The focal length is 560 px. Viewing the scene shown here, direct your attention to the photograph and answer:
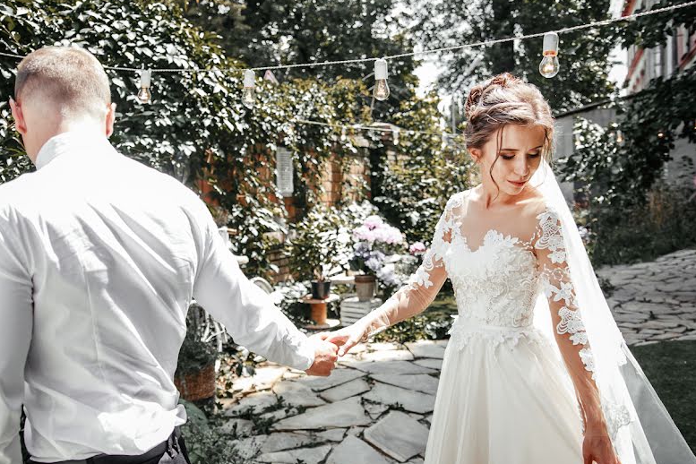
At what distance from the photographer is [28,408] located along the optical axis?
127 centimetres

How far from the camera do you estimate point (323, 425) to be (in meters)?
4.15

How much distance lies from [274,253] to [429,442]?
5456 millimetres

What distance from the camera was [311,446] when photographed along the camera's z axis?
150 inches

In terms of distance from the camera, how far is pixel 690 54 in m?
13.8

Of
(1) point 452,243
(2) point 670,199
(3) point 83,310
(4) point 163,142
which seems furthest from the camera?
(2) point 670,199

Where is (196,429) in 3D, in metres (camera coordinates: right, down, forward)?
(-0.87, 1.14, 3.17)

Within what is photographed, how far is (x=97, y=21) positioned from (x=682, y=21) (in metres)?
6.47

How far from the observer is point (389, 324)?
250cm

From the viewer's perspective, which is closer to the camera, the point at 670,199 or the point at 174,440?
the point at 174,440

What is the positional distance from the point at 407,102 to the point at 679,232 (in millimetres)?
6414

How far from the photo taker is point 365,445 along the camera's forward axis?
3830 mm

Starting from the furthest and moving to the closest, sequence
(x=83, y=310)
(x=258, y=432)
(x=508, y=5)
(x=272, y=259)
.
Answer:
(x=508, y=5) → (x=272, y=259) → (x=258, y=432) → (x=83, y=310)

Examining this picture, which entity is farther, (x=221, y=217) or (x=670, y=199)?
(x=670, y=199)

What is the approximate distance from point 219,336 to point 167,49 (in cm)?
267

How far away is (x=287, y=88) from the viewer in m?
7.81

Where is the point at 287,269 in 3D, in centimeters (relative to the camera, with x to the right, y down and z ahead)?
(-84, 52, 773)

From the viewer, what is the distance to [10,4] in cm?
383

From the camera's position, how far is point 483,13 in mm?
17278

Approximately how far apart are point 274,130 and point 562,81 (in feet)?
41.7

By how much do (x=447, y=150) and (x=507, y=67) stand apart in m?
5.35

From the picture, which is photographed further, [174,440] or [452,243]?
[452,243]

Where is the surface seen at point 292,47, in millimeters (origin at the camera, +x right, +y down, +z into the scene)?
(-1684, -5583, 16940)
